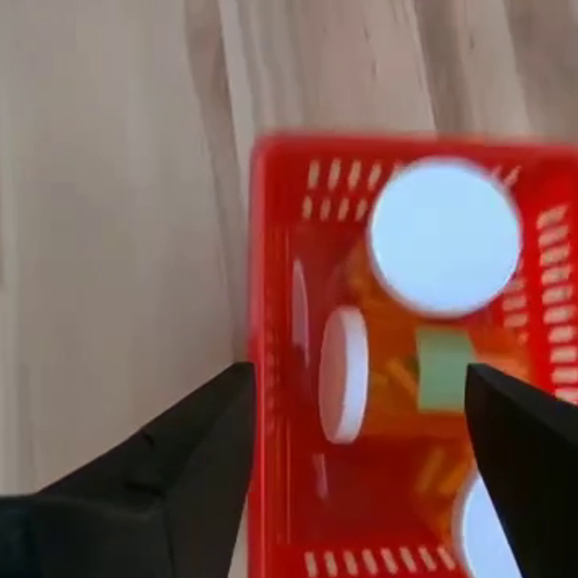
For the longest reach from an image edge to the round white cap at (476, 533), should the arm enter from the left or right edge? Left.
Would the round white cap at (476, 533) be left of centre in a horizontally flipped copy of this image? Yes.
